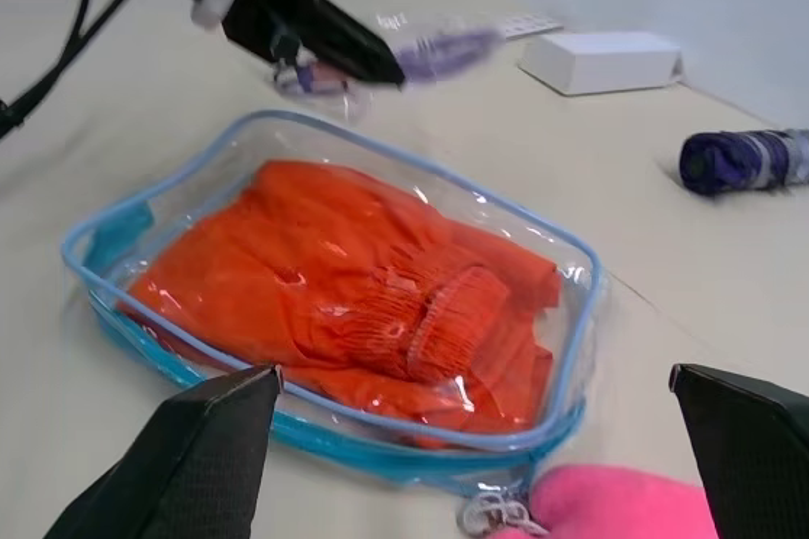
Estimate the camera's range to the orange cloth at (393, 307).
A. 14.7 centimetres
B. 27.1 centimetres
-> B
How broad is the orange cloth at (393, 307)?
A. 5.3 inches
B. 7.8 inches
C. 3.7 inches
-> B
